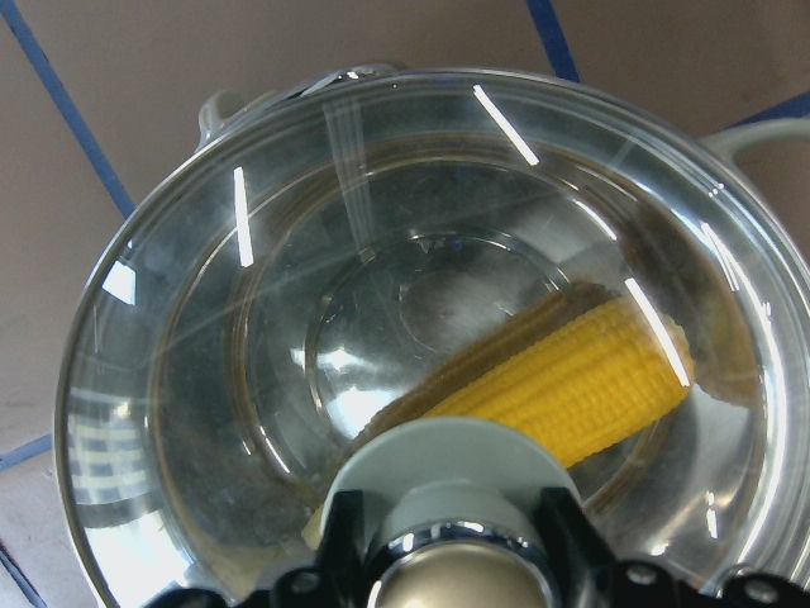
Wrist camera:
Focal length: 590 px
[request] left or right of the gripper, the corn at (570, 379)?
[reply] Right.
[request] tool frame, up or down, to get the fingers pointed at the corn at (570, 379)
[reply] Up.
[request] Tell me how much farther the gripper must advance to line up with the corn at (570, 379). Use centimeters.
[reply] 6.6 cm.
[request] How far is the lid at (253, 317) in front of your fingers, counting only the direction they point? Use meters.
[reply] 0.093 m.
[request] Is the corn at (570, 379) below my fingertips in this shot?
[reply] No.
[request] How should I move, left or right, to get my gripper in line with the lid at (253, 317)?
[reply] Left.
